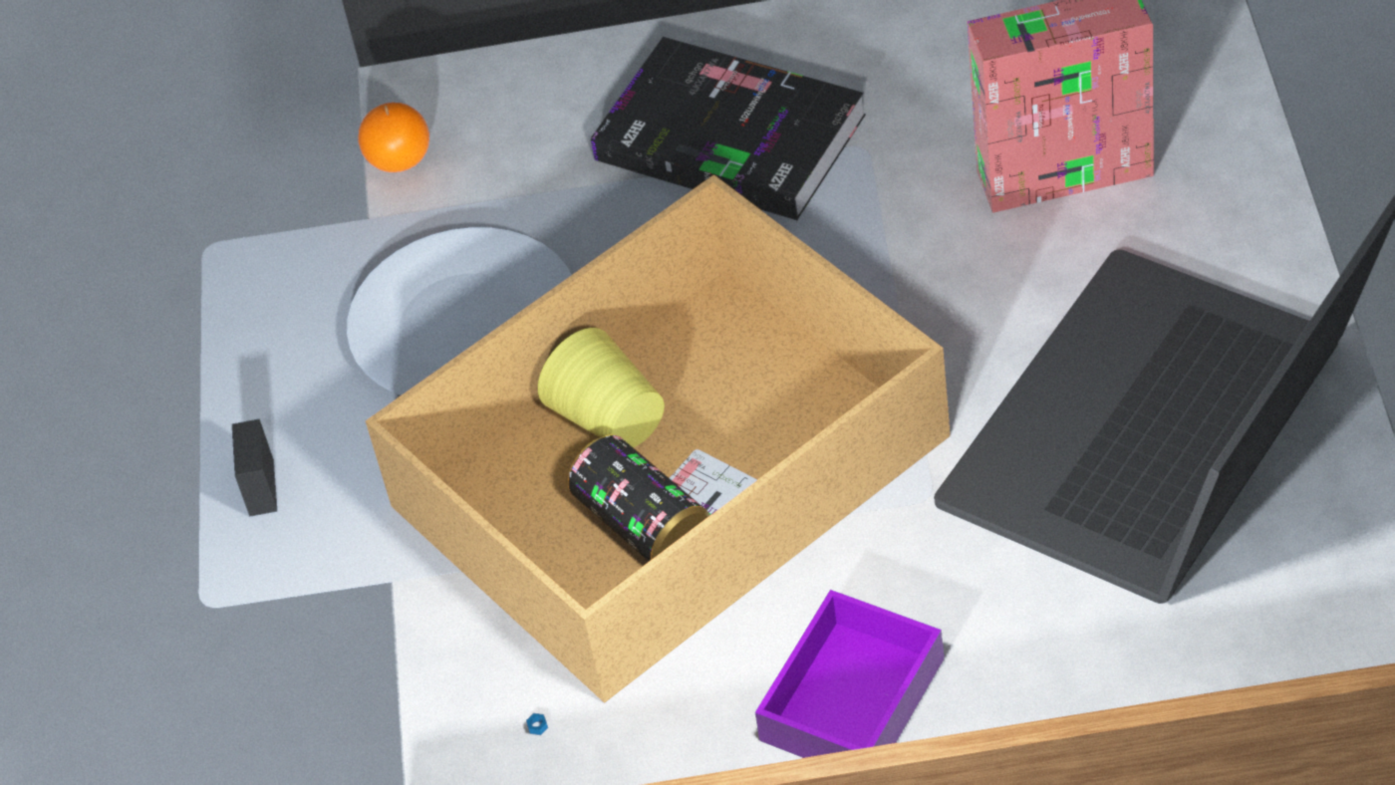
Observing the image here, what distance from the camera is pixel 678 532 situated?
2.67 meters

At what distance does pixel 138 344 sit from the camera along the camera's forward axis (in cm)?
419.6

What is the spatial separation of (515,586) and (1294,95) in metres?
1.96

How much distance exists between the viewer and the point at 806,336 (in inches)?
112.83

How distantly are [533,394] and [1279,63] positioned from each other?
5.880 ft

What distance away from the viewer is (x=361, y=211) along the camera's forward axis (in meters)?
4.31

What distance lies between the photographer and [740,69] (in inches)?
120.52

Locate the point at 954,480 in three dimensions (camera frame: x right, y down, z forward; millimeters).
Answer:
(223, 77, 2728)

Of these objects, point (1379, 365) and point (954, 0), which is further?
point (1379, 365)

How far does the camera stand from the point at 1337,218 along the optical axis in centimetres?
409.6

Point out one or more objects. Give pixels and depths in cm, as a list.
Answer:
- box (254,467): 276.4 cm
- can (633,496): 268.6 cm

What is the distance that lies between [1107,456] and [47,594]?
66.80 inches

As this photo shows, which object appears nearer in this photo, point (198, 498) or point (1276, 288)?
point (1276, 288)

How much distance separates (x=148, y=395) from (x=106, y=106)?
57.0 cm

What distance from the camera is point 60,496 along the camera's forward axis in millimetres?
4039

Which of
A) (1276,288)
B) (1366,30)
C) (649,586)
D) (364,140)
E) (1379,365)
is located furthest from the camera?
(1366,30)

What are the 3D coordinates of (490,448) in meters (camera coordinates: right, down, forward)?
(-0.186, 0.051, 2.822)

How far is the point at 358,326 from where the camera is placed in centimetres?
292.0
